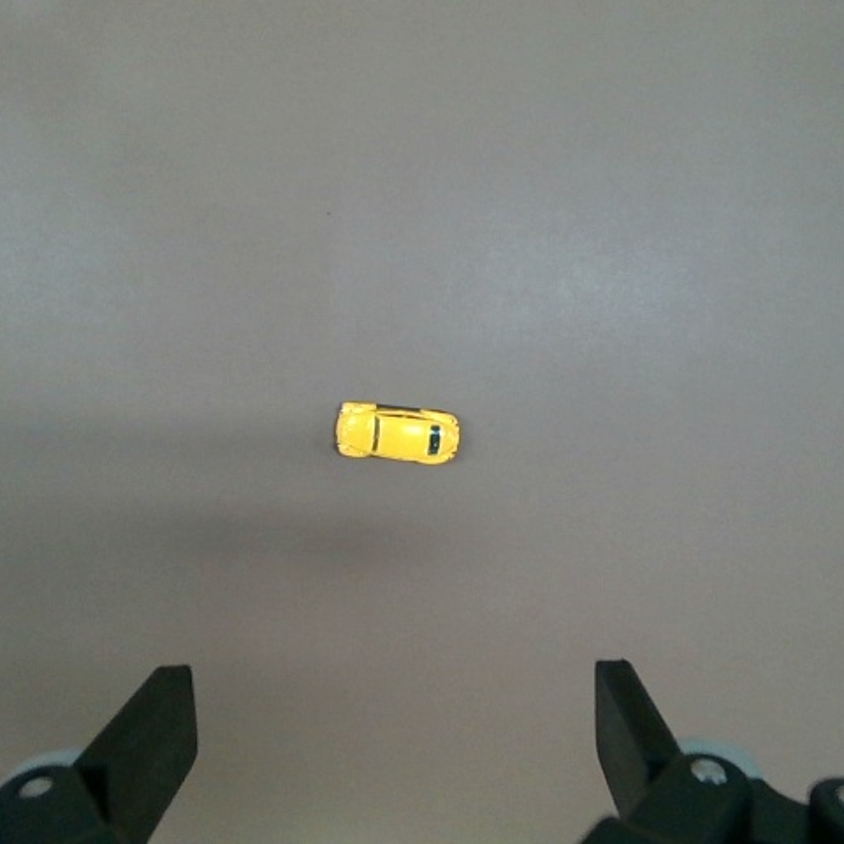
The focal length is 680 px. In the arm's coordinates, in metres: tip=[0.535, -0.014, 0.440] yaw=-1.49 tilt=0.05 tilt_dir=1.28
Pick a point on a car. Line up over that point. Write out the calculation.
Car: pixel (415, 435)
Spot straight below the gripper: (446, 447)
Error right in the image ≈ -0.024 m
Error up in the image ≈ 0.012 m
Image right, in the arm's axes = (cos(yaw), sin(yaw)) = (cos(-1.49), sin(-1.49)) = (0.081, -0.997)
Image up, in the arm's axes = (-sin(yaw), cos(yaw)) = (0.997, 0.081)
Move = error right · image right + error up · image up = -0.024 · (0.081, -0.997) + 0.012 · (0.997, 0.081) = (0.010, 0.025) m
Goal = tip + move = (0.535, -0.014) + (0.010, 0.025) = (0.545, 0.011) m
Distance to move = √(0.010² + 0.025²) = 0.027 m
Already lined up (within 0.02 m)? 0.027 ≥ 0.02, so no
